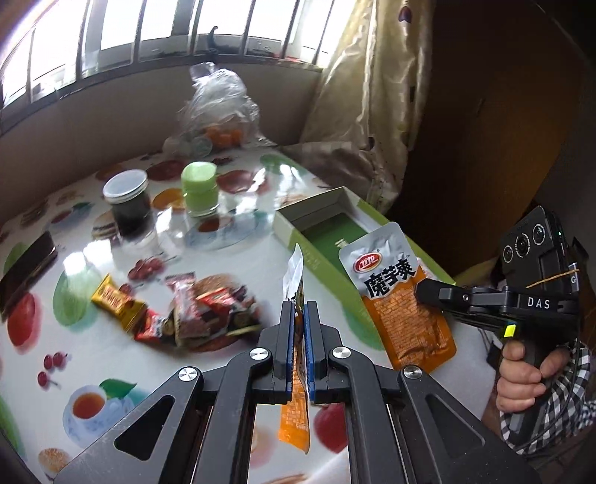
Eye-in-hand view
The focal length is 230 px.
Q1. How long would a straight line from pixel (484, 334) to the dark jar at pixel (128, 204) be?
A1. They're about 56.6 centimeters apart.

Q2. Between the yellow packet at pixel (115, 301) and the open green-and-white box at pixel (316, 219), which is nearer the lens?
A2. The yellow packet sits closer.

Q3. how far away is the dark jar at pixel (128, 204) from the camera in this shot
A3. Depth: 24.4 centimeters.

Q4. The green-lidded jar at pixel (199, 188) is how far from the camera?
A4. It's roughly 27.7 centimeters from the lens.

